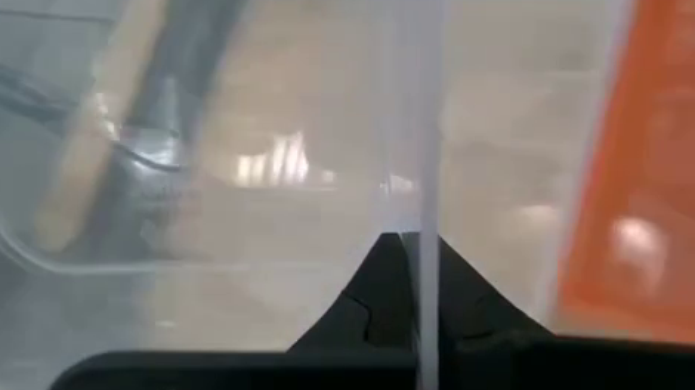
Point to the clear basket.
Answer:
[411, 206]

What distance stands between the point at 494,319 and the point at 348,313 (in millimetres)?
20

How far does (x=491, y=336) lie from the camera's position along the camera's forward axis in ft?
0.205

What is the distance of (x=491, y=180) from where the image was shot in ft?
0.893

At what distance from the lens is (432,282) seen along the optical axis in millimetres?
81

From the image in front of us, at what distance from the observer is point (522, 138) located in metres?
0.274

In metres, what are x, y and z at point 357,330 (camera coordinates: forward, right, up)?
(0.064, 0.001, -0.018)

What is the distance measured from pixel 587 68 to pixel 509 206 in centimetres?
9.5

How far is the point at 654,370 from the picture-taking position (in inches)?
1.38

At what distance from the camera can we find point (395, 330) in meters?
0.069

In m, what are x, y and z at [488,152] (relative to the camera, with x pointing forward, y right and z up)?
(0.277, 0.082, 0.025)

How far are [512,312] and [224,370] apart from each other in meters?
0.047

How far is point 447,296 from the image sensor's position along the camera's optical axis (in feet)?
0.244

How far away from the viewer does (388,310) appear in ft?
0.234
